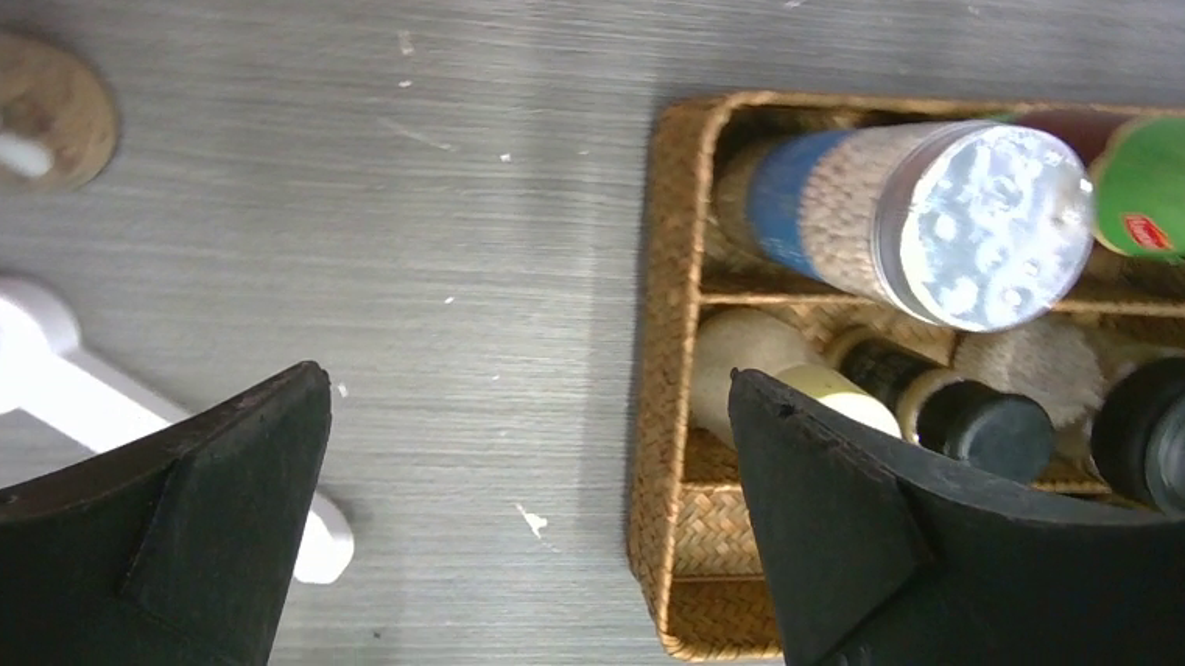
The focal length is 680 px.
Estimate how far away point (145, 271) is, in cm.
31.3
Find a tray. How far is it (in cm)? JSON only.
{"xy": [696, 568], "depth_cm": 36.8}
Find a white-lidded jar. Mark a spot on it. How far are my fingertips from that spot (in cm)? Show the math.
Where the fingertips would meet: pixel (527, 377), depth ≈ 14.9 cm
White-lidded jar: pixel (930, 213), depth ≈ 18.0 cm
Ahead = object depth - fingertip depth = 18.0 - 14.9 = 3.1 cm
Right of the fingertips ≈ 10.8 cm
Down from the fingertips ≈ -4.0 cm
Total distance = √(ahead² + right² + down²) = √(3.1² + 10.8² + (-4.0)²) = 11.9 cm
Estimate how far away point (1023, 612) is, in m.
0.059
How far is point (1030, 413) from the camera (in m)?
0.245
